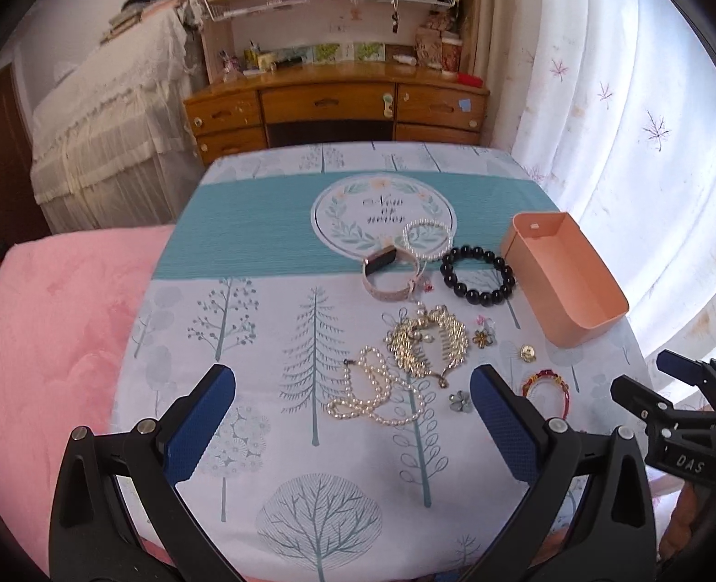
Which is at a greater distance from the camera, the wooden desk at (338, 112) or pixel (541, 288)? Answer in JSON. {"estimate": "wooden desk at (338, 112)"}
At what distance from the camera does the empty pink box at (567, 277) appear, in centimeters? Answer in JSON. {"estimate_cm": 30.9}
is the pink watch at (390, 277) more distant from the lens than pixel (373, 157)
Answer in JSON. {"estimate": false}
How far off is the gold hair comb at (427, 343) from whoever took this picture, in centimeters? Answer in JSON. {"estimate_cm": 26.3}
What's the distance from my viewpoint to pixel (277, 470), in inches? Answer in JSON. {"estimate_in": 7.6}
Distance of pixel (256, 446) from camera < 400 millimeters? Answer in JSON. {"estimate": true}
